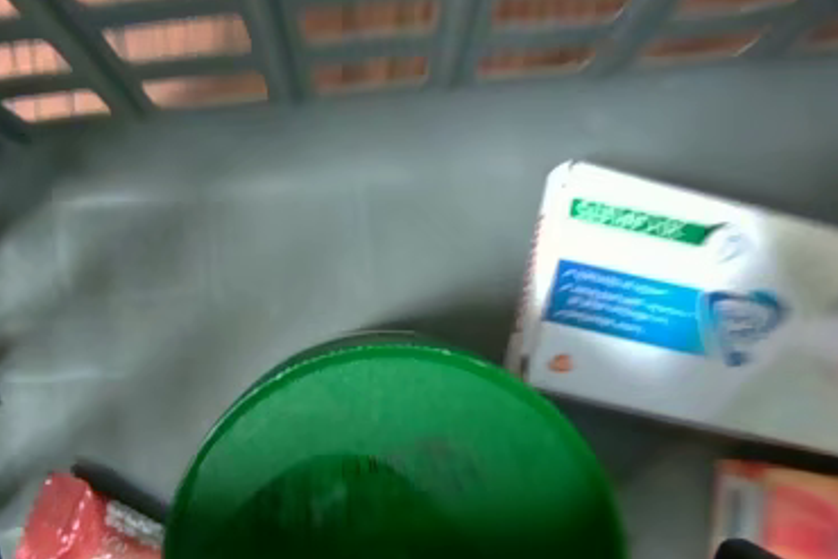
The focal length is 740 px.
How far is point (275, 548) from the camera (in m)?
0.10
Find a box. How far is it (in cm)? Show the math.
Pixel: (728, 317)
Endpoints: (783, 443), (831, 228)
Apparent size = sqrt((831 - 783)^2 + (443 - 228)^2) = 220 px
Actual size: about 4.7 cm
Distance = focal length * actual size / apparent size = 740 * 4.7 / 220 = 15.8 cm
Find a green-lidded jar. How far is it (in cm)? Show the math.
Pixel: (395, 535)
Endpoints: (168, 529), (619, 529)
Apparent size = 619 - 168 = 451 px
Actual size: about 6.2 cm
Distance = focal length * actual size / apparent size = 740 * 6.2 / 451 = 10.2 cm
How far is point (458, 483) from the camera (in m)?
0.10
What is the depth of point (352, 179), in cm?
18.4
